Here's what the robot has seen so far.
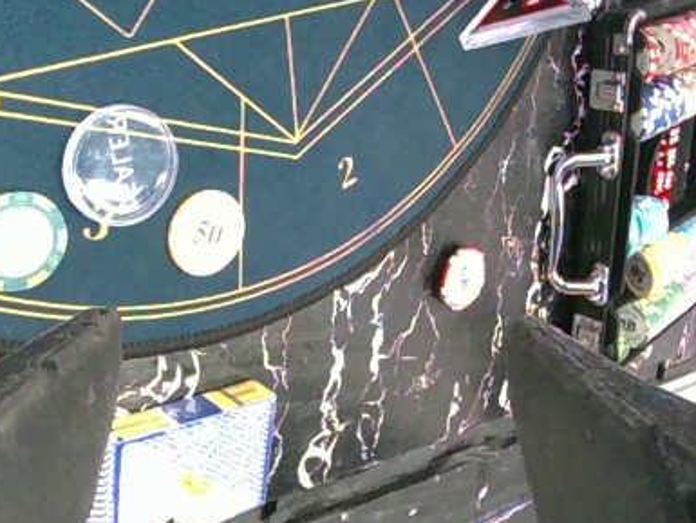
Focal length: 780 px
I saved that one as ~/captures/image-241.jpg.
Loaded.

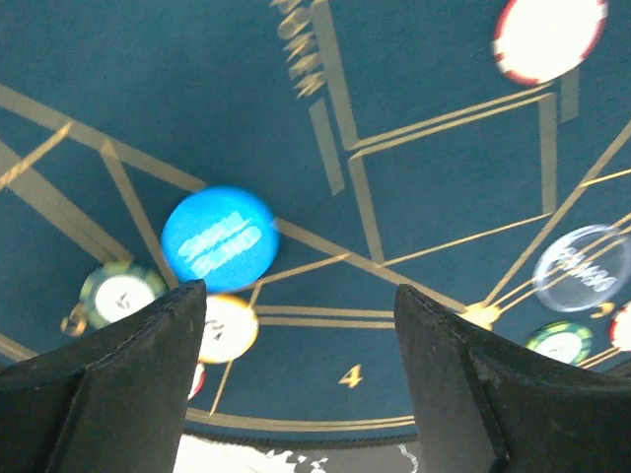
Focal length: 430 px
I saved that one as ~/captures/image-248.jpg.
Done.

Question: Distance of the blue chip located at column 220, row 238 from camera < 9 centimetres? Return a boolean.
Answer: False

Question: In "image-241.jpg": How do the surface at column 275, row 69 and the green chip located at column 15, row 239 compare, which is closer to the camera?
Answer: The green chip located at column 15, row 239

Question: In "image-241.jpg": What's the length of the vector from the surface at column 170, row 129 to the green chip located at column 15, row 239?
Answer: 7.9 centimetres

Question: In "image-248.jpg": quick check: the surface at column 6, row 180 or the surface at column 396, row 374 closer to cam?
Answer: The surface at column 6, row 180

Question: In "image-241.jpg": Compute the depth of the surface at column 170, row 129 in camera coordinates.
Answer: 33.1 centimetres

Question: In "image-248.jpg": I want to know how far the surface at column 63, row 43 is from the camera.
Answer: 15.5 centimetres

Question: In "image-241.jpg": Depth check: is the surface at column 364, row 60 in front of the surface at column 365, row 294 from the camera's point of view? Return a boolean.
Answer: True

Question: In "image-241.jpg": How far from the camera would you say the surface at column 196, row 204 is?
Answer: 34.9 centimetres

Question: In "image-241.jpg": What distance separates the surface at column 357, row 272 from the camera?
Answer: 44.4 centimetres

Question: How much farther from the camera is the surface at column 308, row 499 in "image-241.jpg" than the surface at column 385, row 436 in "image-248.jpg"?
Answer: 22.5 centimetres

